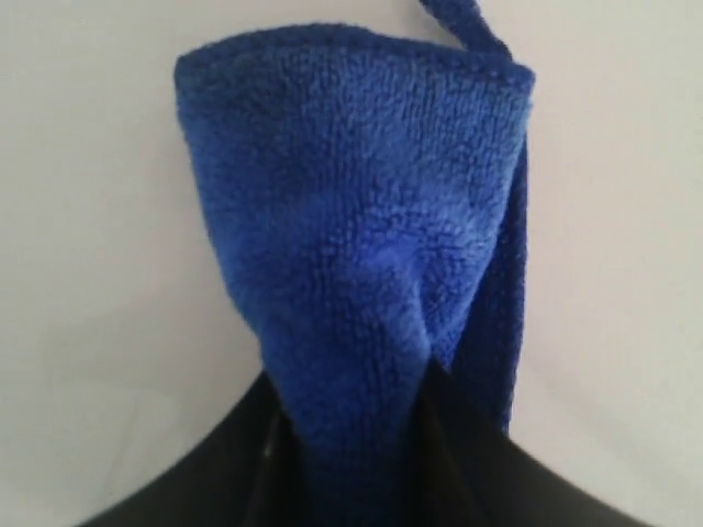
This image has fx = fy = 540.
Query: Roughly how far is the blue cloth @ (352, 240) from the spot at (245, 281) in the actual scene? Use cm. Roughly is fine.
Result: Roughly 2 centimetres.
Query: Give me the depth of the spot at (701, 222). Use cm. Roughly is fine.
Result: Around 15 centimetres.
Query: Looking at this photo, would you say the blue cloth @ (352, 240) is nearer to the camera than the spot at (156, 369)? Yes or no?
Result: Yes
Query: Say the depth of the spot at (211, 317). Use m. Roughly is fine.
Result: Depth: 0.14 metres.
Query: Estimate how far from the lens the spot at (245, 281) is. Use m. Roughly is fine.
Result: Depth: 0.09 metres.
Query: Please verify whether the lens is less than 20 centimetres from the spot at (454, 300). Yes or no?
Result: Yes
